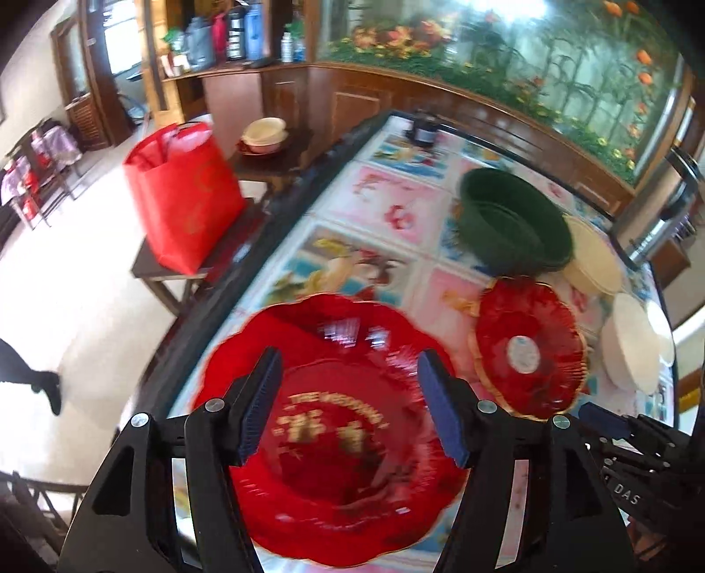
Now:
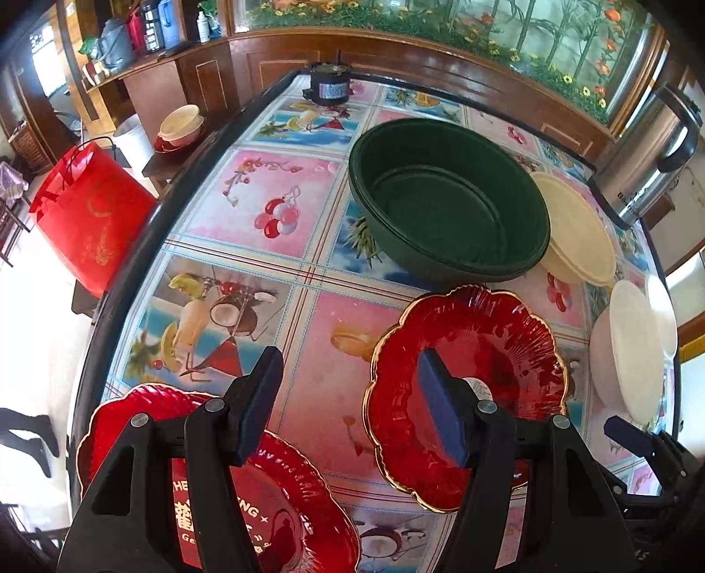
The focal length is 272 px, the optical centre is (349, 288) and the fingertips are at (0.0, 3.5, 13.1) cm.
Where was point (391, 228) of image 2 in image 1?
[490, 230]
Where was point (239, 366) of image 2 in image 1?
[382, 303]
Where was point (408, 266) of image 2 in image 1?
[491, 259]
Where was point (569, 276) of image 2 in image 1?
[586, 287]
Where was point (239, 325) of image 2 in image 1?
[378, 278]
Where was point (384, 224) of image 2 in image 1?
[488, 228]
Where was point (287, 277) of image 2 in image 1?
[410, 255]
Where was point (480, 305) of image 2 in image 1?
[531, 288]
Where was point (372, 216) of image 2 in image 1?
[480, 223]
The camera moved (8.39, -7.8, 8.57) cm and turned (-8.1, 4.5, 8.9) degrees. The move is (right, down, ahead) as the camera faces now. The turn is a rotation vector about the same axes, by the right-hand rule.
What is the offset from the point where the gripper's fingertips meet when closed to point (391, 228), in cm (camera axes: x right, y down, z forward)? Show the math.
In image 1: (490, 230)
Lens distortion: too large to triangulate
Depth by eye ≈ 15.4 cm
Right of the camera = (x − centre x) × depth / focal length = (391 − 349) × 15.4 / 272 = 2.4 cm
Down from the camera = (y − centre y) × depth / focal length = (228 − 288) × 15.4 / 272 = -3.4 cm
From the fingertips = (right, down, depth) − fingertips = (2.4, -3.4, 15.4) − (0.0, 3.5, 13.1) = (2.4, -6.9, 2.3) cm
Is that point where the fingertips would close? no
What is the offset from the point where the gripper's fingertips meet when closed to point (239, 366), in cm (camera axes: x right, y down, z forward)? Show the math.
In image 1: (382, 303)
Lens distortion: too large to triangulate
Depth by eye ≈ 17.5 cm
Right of the camera ≈ -7.8 cm
Down from the camera ≈ 5.5 cm
From the fingertips = (right, down, depth) − fingertips = (-7.8, 5.5, 17.5) − (0.0, 3.5, 13.1) = (-7.8, 2.0, 4.4) cm
Is that point where the fingertips would close? no
